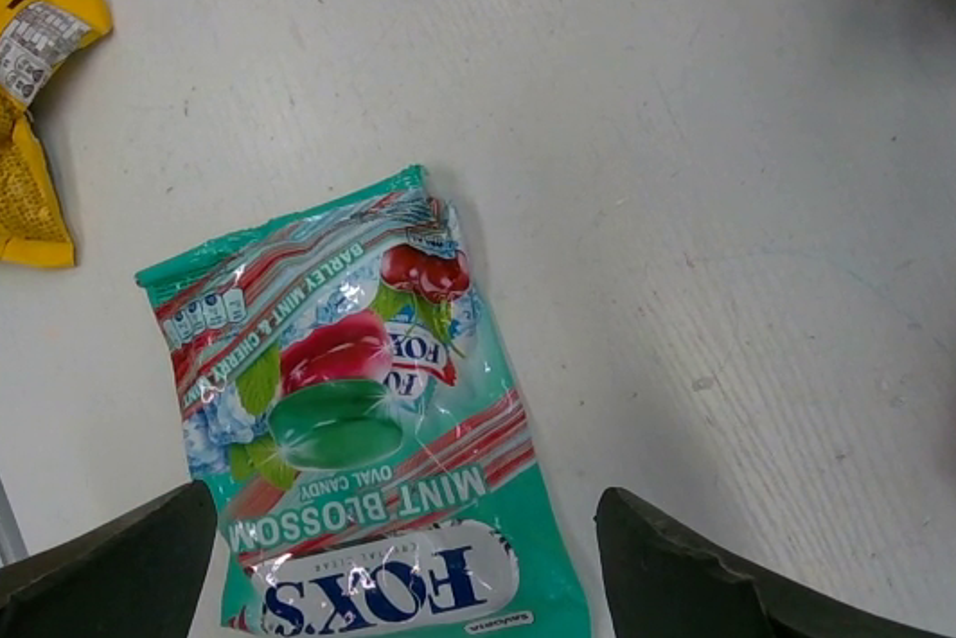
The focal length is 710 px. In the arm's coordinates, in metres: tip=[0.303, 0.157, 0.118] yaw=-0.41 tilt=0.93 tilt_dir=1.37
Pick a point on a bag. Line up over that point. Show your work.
Bag: pixel (354, 425)
Going straight down, the gripper lands at: (479, 481)
Gap right in the image ≈ -0.044 m
Gap up in the image ≈ 0.018 m
Image right, in the arm's axes = (cos(yaw), sin(yaw)) = (cos(-0.41), sin(-0.41)) = (0.917, -0.399)
Image up, in the arm's axes = (-sin(yaw), cos(yaw)) = (0.399, 0.917)
Move = gap right * image right + gap up * image up = -0.044 * (0.917, -0.399) + 0.018 * (0.399, 0.917) = (-0.033, 0.034) m
Goal = tip + move = (0.303, 0.157) + (-0.033, 0.034) = (0.270, 0.191) m
Distance to move = sqrt((-0.033)^2 + 0.034^2) = 0.047 m
Lined up to begin with (within 0.02 m)? 0.047 >= 0.02, so no
